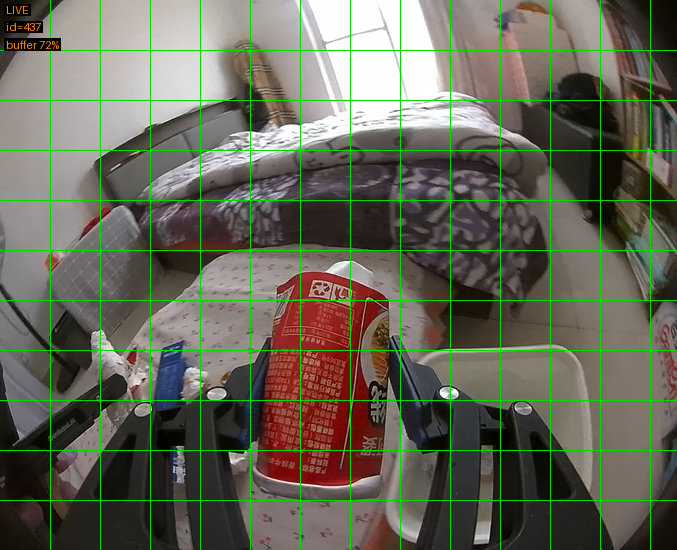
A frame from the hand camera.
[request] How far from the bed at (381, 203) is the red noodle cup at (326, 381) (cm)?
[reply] Somewhere around 43.2 centimetres.
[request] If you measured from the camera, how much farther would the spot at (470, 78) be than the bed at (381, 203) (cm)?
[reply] 96.0 centimetres more distance.
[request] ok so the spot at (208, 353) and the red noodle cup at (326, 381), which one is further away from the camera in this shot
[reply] I think the spot at (208, 353).
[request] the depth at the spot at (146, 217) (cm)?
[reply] Approximately 122.1 centimetres.
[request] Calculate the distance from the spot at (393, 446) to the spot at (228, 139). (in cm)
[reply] About 229.1 centimetres, straight-line.
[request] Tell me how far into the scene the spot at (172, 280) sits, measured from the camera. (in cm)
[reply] Looks like 128.2 centimetres.
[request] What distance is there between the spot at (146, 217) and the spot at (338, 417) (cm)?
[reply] ~164.1 centimetres
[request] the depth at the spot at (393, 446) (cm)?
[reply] Roughly 21.9 centimetres.
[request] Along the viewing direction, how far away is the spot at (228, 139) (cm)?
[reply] Maybe 182.2 centimetres.
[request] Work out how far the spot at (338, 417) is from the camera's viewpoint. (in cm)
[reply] About 7.7 centimetres.
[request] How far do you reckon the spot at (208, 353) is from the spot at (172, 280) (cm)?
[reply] Around 113.9 centimetres, point to point.
